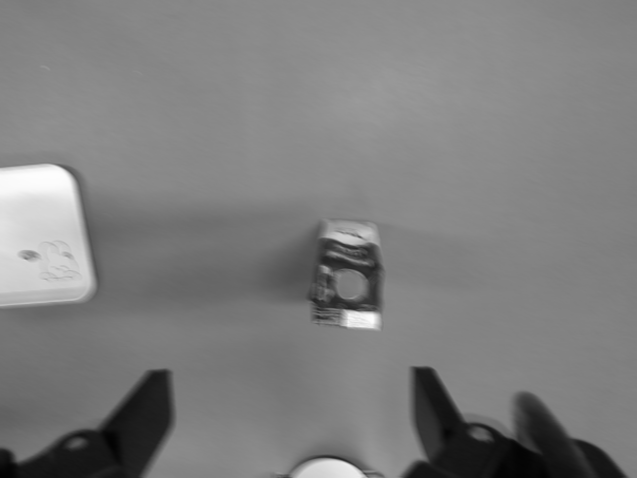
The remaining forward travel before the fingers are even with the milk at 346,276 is 10.5 in.
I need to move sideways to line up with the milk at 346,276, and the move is 1.7 in right.
